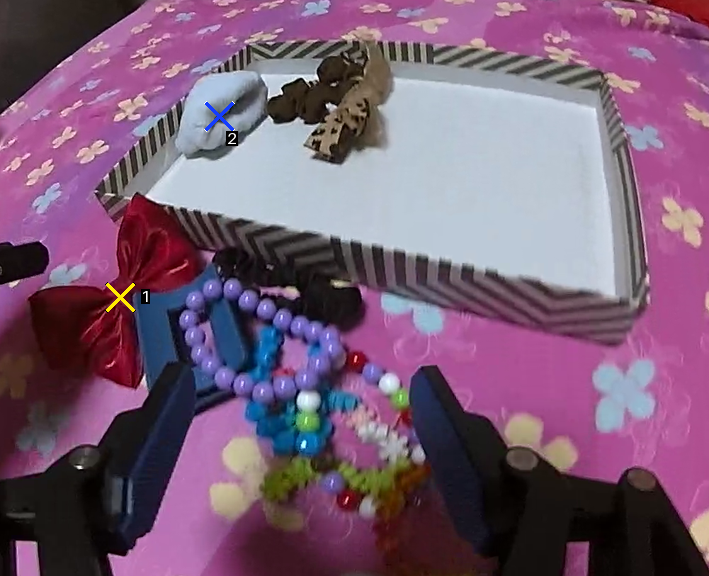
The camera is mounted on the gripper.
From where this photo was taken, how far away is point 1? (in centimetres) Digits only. 21.3
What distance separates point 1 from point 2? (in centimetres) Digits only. 16.9
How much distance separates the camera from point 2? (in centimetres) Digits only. 30.5
